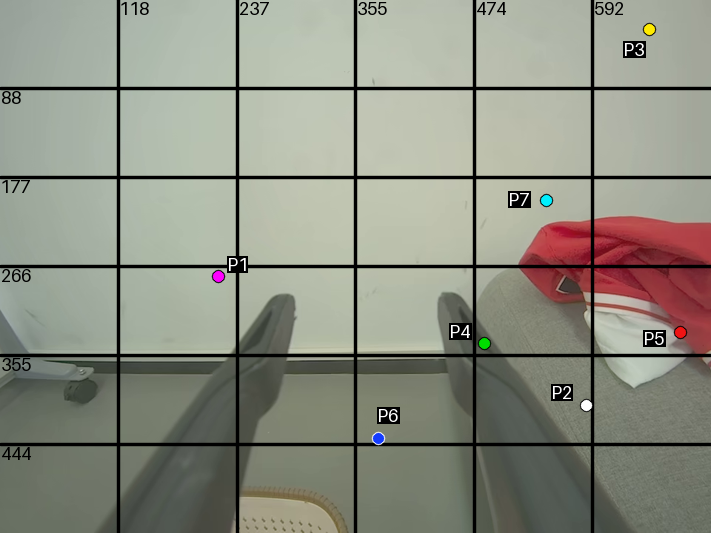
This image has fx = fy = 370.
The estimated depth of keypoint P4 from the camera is 87mm.
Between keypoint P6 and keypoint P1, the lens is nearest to keypoint P6.
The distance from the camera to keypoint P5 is 267mm.
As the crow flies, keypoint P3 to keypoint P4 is 659mm.
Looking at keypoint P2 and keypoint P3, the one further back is keypoint P3.
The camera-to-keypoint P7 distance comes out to 596mm.
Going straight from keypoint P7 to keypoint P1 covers 637mm.
